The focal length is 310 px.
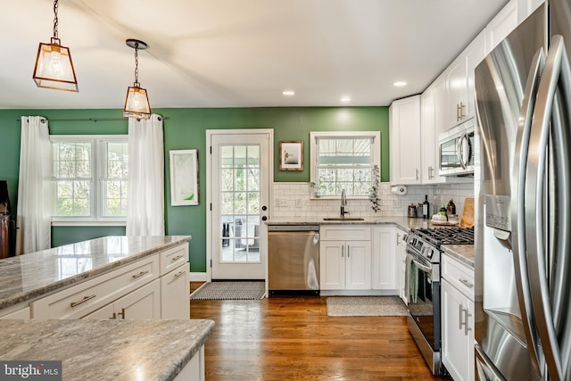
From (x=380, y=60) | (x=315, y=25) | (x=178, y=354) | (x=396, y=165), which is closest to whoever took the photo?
(x=178, y=354)

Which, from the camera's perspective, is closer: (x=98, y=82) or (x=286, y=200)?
(x=98, y=82)

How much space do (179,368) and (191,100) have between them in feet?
12.9

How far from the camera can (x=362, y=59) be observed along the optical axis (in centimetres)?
280

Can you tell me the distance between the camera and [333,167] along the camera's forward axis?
4426 millimetres

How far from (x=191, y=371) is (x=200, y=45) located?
2.42 m

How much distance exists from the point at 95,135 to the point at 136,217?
138 cm

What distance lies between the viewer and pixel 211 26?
2.22 m

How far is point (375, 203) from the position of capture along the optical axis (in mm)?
4281

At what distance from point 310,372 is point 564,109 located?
2116mm

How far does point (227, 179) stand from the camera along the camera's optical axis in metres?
4.49

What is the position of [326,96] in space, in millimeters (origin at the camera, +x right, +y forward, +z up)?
(522, 3930, 1179)

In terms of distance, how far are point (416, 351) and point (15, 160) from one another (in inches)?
222

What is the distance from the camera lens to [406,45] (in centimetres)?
252

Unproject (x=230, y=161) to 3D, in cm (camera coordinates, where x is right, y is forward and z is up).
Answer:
(-79, 449, 42)

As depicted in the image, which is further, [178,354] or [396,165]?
[396,165]

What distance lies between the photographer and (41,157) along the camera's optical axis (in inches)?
175

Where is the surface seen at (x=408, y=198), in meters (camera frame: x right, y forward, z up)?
(1.68, 4.28, -0.11)

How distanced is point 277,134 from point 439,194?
2.28 meters

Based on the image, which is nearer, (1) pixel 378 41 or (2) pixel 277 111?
(1) pixel 378 41

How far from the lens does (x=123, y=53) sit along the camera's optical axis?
2693 millimetres

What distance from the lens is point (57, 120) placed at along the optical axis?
4.53 m

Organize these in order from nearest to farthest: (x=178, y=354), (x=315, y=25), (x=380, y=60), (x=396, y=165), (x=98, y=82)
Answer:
(x=178, y=354) < (x=315, y=25) < (x=380, y=60) < (x=98, y=82) < (x=396, y=165)
